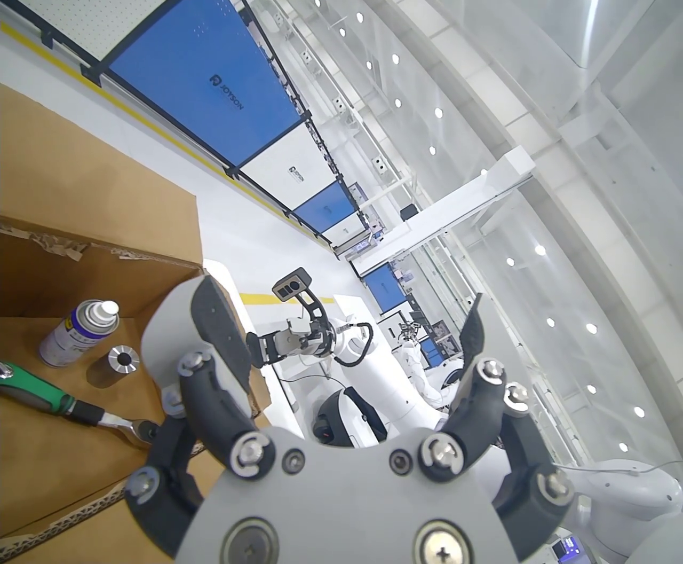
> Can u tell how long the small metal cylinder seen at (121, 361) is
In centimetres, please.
6.5 cm
